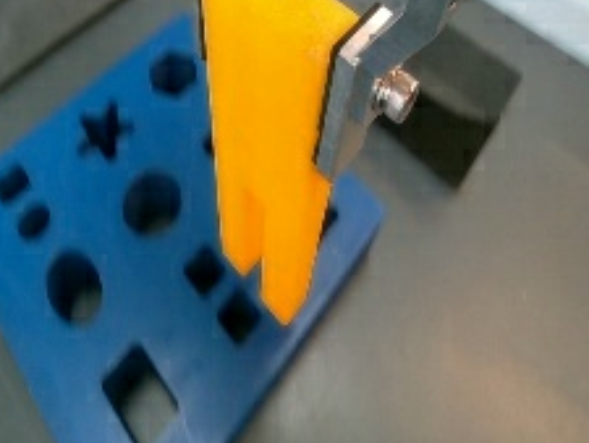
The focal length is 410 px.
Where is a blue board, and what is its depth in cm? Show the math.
Location: (92, 245)
Edges: (22, 141), (268, 388)
Span in the image = sqrt((268 - 22)**2 + (388 - 141)**2) = 349 px
Real span ~ 23.0 cm
Depth = focal length * real span / span in the image = 410 * 23.0 / 349 = 27.0 cm
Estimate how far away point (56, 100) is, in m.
0.401
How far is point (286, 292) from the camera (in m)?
0.204
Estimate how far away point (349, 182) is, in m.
0.305
